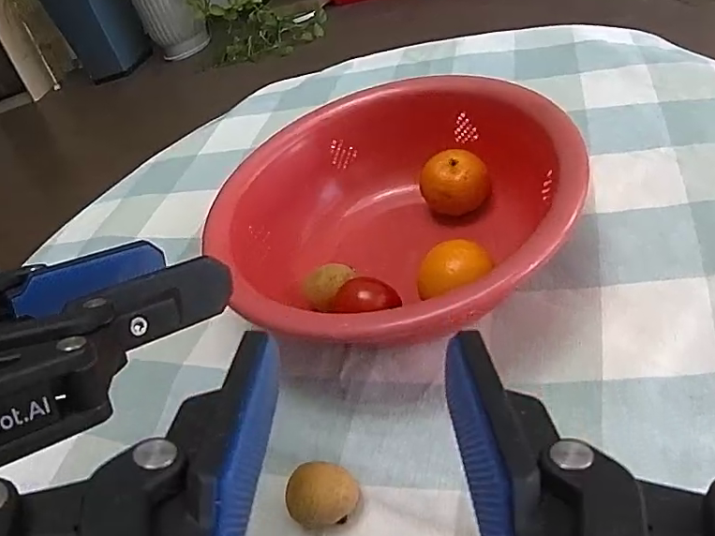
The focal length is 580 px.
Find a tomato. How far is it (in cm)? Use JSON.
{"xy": [359, 293], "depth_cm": 26.6}
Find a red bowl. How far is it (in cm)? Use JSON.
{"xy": [334, 187], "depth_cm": 36.1}
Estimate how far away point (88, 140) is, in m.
2.079
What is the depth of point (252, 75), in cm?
197.2
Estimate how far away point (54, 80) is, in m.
2.886
